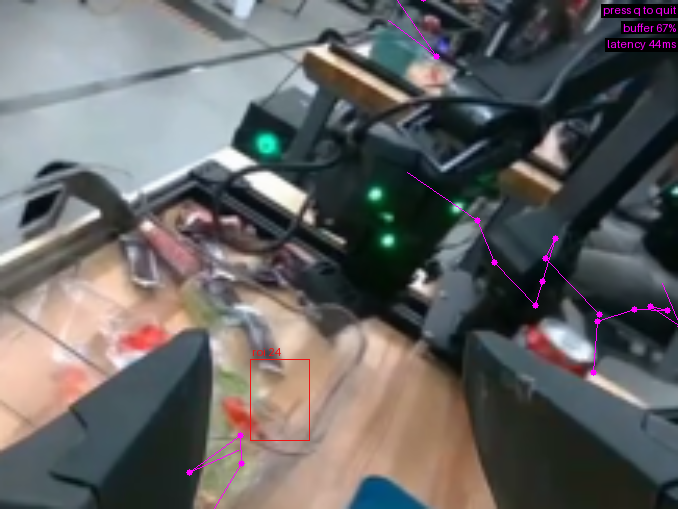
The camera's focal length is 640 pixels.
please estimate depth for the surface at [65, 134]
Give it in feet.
I'd say 8.1 ft.
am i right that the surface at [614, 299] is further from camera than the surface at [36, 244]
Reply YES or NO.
YES
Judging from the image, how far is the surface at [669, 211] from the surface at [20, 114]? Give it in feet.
Around 7.5 ft.
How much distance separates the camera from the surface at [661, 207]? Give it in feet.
Maybe 5.9 ft.
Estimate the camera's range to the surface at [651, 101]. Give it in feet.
The camera is 1.9 ft from the surface at [651, 101].
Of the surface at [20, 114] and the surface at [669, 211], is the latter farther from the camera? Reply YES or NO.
NO
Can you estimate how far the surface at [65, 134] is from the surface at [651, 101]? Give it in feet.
Looks like 7.8 ft.
